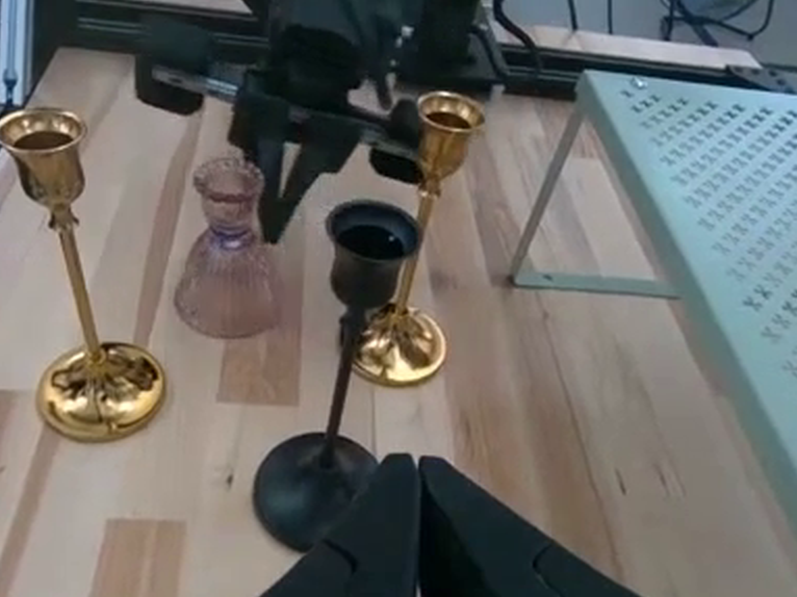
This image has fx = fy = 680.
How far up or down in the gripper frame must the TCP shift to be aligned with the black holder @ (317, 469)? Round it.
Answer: 11 cm down.
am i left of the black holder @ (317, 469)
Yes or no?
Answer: No.
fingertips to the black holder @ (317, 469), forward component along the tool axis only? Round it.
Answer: About 20 cm.
